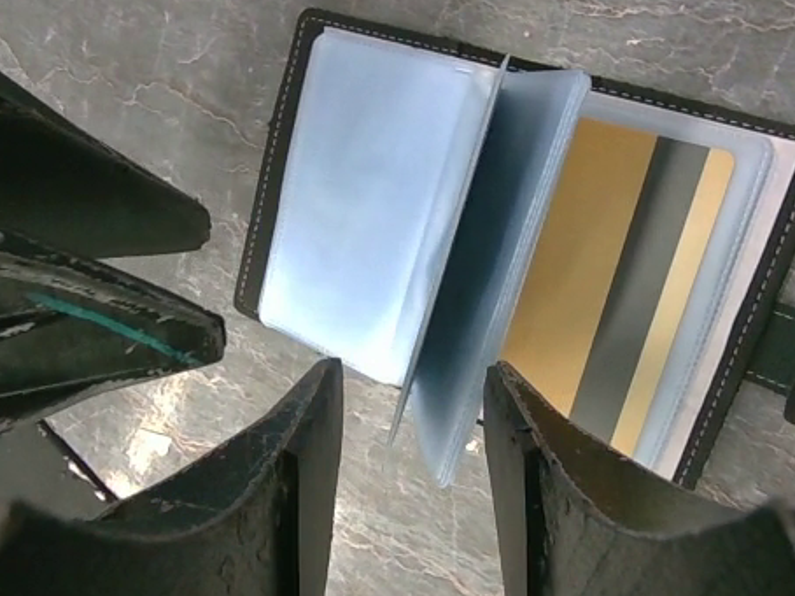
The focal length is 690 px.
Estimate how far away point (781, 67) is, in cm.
16.5
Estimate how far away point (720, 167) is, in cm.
16.7
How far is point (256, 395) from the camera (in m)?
0.246
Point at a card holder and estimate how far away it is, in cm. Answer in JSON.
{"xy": [627, 248], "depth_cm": 17.7}
